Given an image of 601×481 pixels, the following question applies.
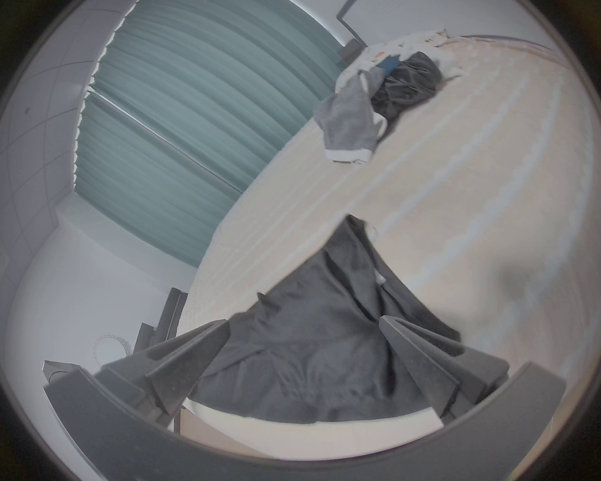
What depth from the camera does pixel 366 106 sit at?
0.23 meters

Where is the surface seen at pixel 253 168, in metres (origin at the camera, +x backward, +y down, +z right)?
(-1.526, -0.731, -0.476)

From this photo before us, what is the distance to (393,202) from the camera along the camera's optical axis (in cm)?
18.7

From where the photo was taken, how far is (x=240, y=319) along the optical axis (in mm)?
299

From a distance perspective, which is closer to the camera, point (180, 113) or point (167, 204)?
point (180, 113)

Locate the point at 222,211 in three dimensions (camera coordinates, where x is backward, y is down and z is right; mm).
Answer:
(-1800, -354, -922)

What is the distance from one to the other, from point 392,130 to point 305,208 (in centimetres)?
24.5

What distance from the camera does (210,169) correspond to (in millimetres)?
1462

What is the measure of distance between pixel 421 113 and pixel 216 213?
2.02m

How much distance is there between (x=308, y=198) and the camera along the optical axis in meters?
0.36

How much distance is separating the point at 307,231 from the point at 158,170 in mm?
2017

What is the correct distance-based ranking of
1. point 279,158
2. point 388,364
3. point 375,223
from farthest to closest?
point 279,158 > point 375,223 > point 388,364

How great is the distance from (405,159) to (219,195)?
6.053ft

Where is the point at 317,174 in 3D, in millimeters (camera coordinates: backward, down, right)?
(-398, -170, 44)

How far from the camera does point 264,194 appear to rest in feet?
2.32

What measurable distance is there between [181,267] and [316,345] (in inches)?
110.90

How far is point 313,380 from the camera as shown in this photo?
132 mm

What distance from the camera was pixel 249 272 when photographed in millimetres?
405

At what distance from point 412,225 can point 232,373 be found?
1.190 feet

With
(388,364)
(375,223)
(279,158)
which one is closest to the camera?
(388,364)

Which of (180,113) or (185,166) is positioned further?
(185,166)

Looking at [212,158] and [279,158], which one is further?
[212,158]

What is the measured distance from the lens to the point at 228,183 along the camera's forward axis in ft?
5.20
